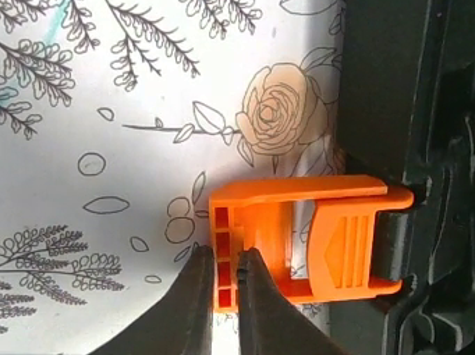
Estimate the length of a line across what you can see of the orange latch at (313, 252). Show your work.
Real size ≈ 3.6 cm
Edge pixels: (309, 178), (317, 301)
Size in the image = √((317 − 309)² + (301 − 178)²) = 123 px
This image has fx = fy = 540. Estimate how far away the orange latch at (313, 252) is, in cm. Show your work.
Depth = focal length × real size / size in the image = 540 × 3.6 / 123 = 15.8 cm
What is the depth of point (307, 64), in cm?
14.9
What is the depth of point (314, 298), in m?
0.155
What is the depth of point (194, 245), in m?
0.147
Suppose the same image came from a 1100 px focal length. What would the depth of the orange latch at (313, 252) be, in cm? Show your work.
Depth = focal length × real size / size in the image = 1100 × 3.6 / 123 = 32.2 cm
